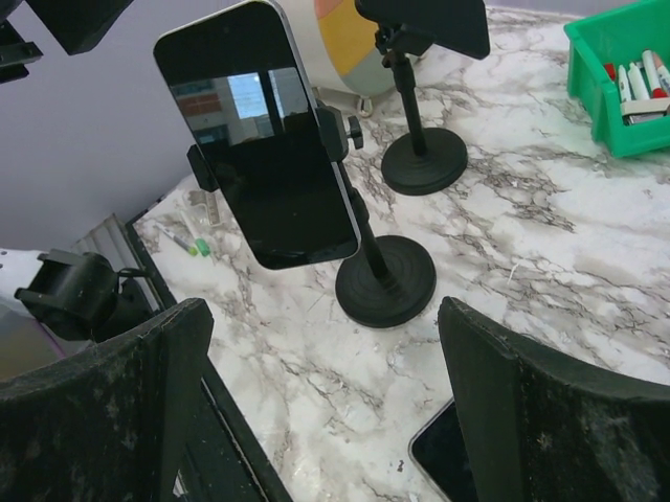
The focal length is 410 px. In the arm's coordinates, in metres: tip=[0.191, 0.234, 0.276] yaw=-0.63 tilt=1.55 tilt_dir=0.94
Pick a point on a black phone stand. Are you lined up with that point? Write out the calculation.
Black phone stand: pixel (384, 284)
Spot straight below the gripper: (433, 459)
Gap right in the picture ≈ -0.024 m
Gap up in the picture ≈ 0.172 m
Picture right, in the arm's axes = (cos(yaw), sin(yaw)) = (cos(-0.63), sin(-0.63)) = (0.808, -0.589)
Picture up, in the arm's axes = (-sin(yaw), cos(yaw)) = (0.589, 0.808)
Move = gap right · picture right + gap up · picture up = -0.024 · (0.808, -0.589) + 0.172 · (0.589, 0.808) = (0.082, 0.153) m
Goal = tip + move = (0.191, 0.234) + (0.082, 0.153) = (0.273, 0.387) m
Length of the move = √(0.082² + 0.153²) = 0.174 m
Lined up (within 0.02 m)? 0.174 ≥ 0.02, so no
